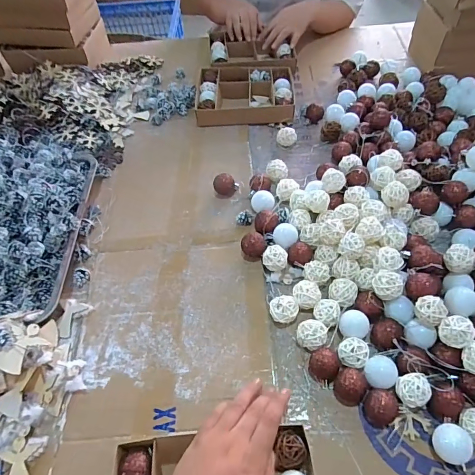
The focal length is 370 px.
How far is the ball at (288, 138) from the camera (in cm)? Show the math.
Edge pixels: (276, 137), (297, 137)
True span ≈ 4.3 cm
Apparent span = 297 - 276 = 21 px
Depth = focal length × true span / apparent span = 370 × 4.3 / 21 = 75.8 cm
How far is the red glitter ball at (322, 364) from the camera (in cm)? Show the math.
Edge pixels: (324, 347), (324, 382)
True span ≈ 4.4 cm
Apparent span = 382 - 347 = 35 px
Depth = focal length × true span / apparent span = 370 × 4.4 / 35 = 46.5 cm
